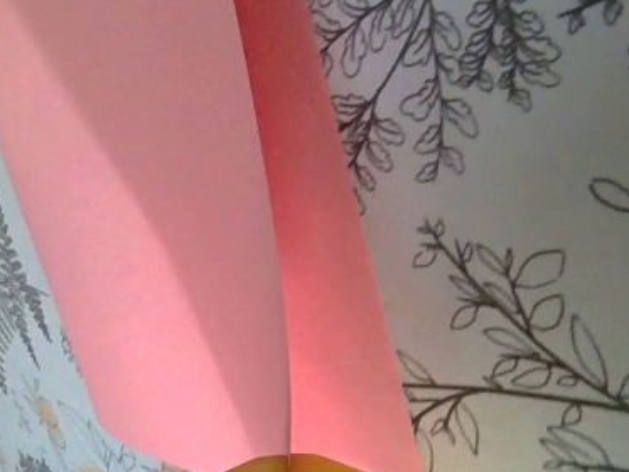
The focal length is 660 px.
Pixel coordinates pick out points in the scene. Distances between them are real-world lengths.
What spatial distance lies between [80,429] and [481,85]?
157mm

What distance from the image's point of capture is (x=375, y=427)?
0.094 metres

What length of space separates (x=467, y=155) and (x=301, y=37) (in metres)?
0.026

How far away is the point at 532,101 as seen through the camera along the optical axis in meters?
0.065

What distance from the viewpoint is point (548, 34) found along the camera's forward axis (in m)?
0.062

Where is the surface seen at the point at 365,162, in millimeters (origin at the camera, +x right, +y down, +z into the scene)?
(6, -9, 82)

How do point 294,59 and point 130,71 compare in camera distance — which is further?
point 130,71

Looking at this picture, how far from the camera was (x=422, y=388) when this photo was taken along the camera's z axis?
8.8 cm

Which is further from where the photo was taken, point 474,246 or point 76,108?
point 76,108

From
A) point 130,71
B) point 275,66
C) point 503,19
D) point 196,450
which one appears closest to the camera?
point 503,19

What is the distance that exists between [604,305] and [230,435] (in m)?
0.077

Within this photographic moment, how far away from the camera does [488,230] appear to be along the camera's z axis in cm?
7.3

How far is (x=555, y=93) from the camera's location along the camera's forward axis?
0.063m

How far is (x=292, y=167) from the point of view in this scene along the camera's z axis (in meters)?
0.089

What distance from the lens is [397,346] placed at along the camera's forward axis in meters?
0.088

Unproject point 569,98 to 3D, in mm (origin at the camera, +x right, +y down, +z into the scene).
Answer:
(24, -13, 63)

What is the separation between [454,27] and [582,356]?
37 mm

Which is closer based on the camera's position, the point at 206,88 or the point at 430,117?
the point at 430,117

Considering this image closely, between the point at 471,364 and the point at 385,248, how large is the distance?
18mm

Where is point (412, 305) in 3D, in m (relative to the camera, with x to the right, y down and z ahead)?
(0.012, 0.009, 0.084)

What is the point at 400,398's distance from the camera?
9.1 centimetres

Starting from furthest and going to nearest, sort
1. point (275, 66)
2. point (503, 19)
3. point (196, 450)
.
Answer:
point (196, 450)
point (275, 66)
point (503, 19)

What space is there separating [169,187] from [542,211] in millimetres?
64
